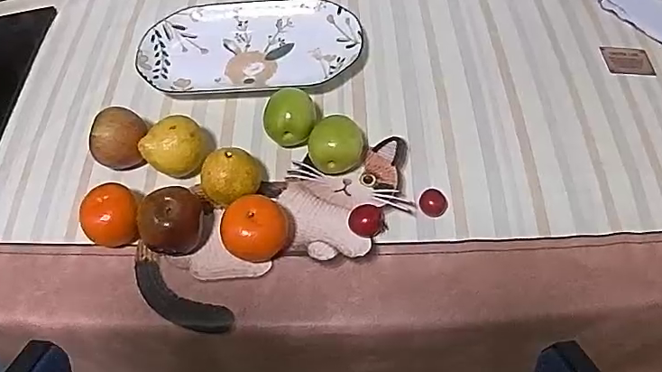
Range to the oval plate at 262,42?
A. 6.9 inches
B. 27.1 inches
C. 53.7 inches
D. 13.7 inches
B
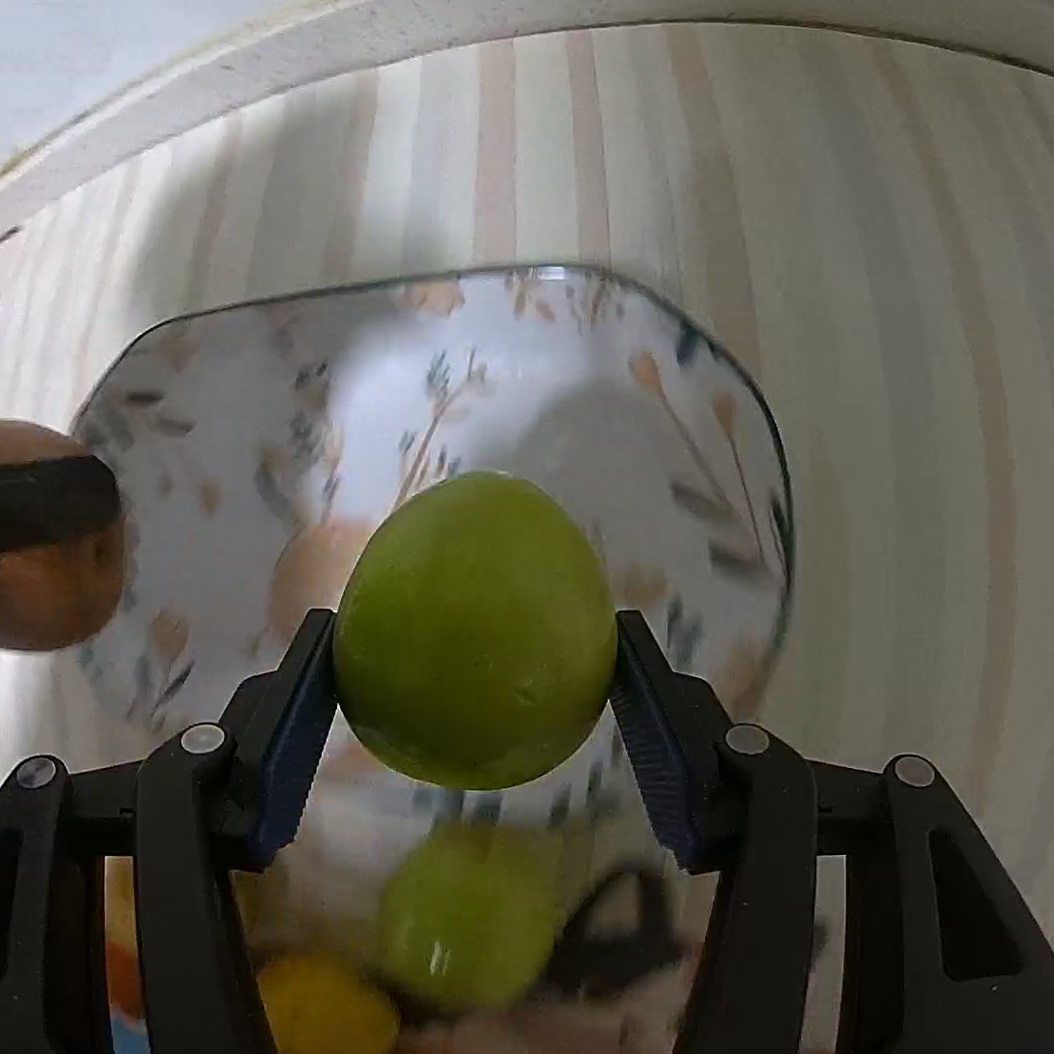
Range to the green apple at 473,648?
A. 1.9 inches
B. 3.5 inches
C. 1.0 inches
B
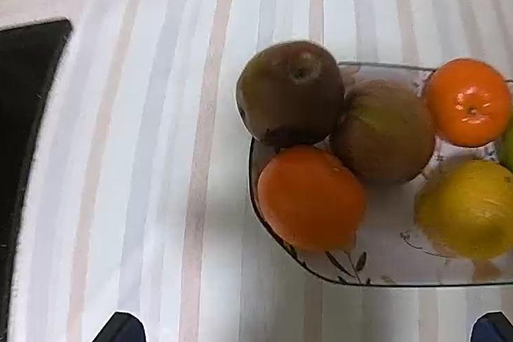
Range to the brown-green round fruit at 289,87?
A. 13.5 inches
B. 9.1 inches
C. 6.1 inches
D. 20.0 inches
B
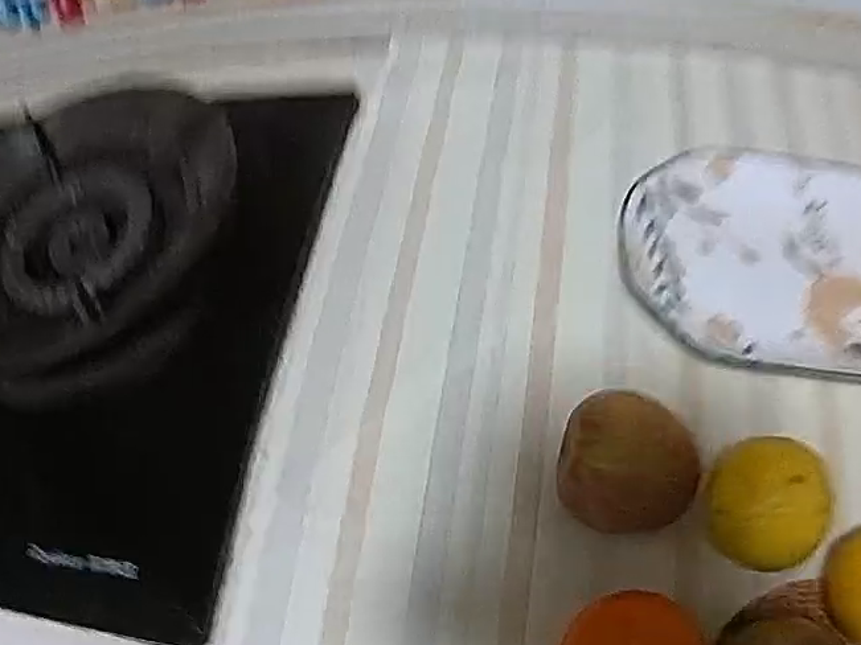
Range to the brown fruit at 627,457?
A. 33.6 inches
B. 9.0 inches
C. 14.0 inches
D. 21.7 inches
C
